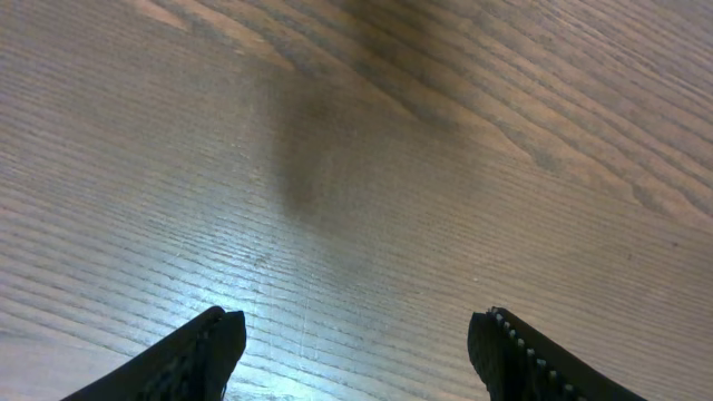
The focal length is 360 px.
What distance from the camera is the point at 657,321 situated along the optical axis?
0.260 meters

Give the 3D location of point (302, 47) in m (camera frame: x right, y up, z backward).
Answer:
(-0.032, 0.087, -0.205)

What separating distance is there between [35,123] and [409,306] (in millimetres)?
227

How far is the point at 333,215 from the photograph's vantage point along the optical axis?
0.213 meters

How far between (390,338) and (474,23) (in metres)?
0.201

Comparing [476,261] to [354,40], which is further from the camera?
[476,261]

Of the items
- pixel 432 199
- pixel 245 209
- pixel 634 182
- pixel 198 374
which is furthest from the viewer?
pixel 634 182

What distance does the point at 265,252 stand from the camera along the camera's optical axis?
0.207m

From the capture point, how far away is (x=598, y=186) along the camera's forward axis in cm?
24.5

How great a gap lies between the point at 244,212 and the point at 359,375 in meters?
0.121

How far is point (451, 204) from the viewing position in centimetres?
22.6

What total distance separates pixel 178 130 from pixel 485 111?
0.181 meters

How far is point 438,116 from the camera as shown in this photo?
0.222 meters

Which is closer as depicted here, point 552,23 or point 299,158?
point 299,158

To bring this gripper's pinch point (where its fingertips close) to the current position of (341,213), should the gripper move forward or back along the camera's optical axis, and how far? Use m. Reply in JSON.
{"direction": "forward", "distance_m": 0.119}

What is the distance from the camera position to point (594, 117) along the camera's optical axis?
0.242 meters

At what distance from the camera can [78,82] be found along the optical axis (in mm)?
185

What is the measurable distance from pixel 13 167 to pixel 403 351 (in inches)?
9.29

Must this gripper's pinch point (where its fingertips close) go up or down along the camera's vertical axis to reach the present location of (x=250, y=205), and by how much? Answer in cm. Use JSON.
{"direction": "up", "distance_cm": 3.1}

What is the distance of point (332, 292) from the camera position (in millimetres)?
215

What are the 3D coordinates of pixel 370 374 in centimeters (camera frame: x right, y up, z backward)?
(0.7, -10.7, -22.3)

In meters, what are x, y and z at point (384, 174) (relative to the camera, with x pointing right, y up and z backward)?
(0.015, 0.016, -0.217)

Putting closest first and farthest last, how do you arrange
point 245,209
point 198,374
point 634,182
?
point 198,374 < point 245,209 < point 634,182

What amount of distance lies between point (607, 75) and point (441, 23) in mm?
122

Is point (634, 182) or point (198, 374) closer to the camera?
point (198, 374)

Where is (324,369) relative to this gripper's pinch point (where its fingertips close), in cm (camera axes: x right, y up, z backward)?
(-2.0, -6.8, -12.2)

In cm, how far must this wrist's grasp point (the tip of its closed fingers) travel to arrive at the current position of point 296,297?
12.4
